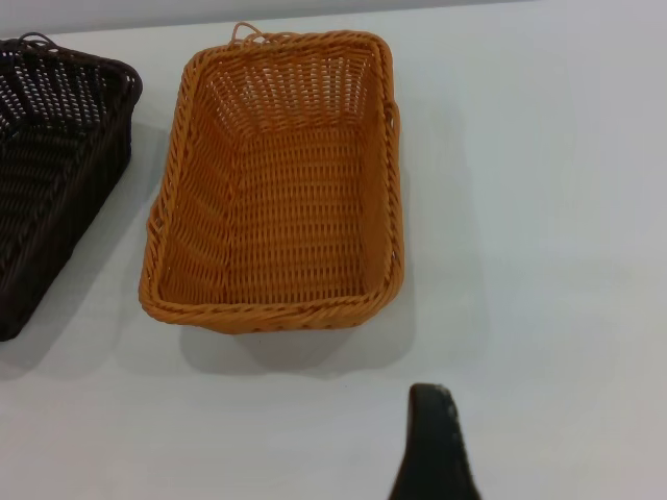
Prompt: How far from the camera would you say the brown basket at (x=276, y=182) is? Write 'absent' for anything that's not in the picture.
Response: 60 cm

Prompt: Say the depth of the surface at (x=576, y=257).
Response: 52 cm

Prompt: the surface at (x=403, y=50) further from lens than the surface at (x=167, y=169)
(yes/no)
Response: yes

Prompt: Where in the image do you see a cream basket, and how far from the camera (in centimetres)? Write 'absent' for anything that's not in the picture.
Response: absent

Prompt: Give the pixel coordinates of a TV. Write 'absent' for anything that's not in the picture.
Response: absent

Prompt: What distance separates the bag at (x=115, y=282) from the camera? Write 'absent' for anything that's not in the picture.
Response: absent

